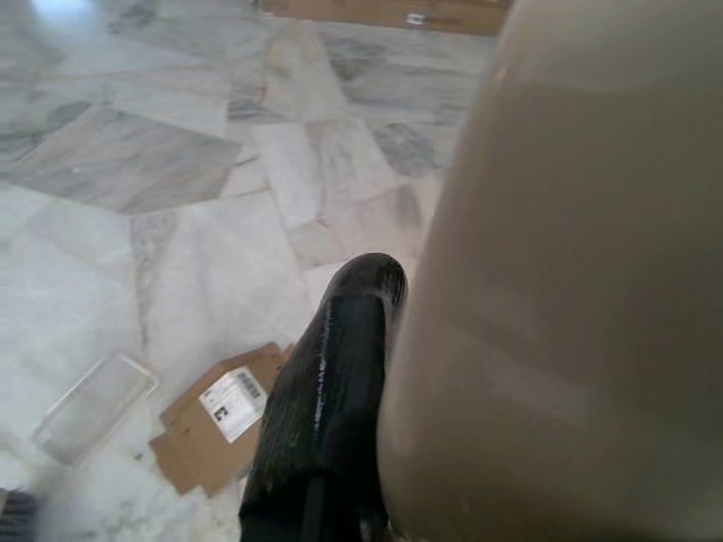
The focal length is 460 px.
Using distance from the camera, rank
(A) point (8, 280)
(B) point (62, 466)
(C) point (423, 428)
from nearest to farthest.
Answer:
(C) point (423, 428) → (B) point (62, 466) → (A) point (8, 280)

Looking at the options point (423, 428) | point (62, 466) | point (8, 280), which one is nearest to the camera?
point (423, 428)

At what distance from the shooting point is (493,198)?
0.102 metres

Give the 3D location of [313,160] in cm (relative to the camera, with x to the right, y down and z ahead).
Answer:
(-12.1, -25.5, 110.2)

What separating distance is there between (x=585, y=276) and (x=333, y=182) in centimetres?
100.4

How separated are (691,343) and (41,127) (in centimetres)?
129.5

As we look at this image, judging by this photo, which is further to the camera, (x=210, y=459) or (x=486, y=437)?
(x=210, y=459)

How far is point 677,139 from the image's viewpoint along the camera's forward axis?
3.67 inches

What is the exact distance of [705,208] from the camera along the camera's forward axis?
0.090 metres

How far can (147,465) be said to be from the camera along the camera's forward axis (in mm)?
676

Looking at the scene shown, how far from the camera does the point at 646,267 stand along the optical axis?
0.295 feet

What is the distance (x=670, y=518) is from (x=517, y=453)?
2.7 cm

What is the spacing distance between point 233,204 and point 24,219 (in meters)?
0.400

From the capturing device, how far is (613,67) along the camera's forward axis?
9.8 cm

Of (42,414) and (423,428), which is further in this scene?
(42,414)

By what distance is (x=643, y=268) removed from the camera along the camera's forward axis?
90 mm

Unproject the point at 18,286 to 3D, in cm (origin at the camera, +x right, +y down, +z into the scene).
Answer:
(-62.2, 3.6, 82.1)

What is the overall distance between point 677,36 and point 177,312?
848 millimetres

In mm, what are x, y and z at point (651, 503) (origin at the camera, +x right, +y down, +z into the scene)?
(50, 41, 80)

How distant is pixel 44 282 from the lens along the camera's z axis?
831 millimetres

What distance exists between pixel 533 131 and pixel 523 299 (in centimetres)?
3.8

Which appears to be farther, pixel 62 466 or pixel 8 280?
pixel 8 280

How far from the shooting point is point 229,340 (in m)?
0.812
